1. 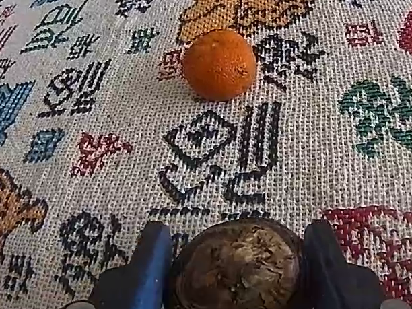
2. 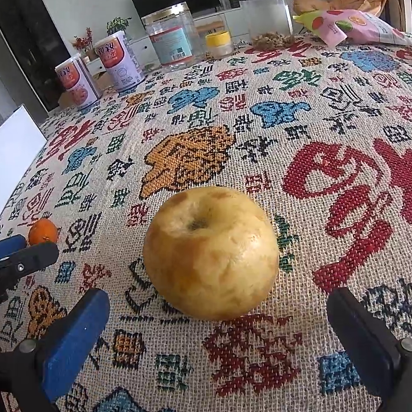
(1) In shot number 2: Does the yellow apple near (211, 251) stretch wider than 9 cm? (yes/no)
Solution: no
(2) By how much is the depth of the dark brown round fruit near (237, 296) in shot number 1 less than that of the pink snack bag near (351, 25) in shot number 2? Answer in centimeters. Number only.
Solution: 19.9
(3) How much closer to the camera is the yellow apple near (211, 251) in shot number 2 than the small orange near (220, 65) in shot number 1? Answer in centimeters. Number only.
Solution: 7.7
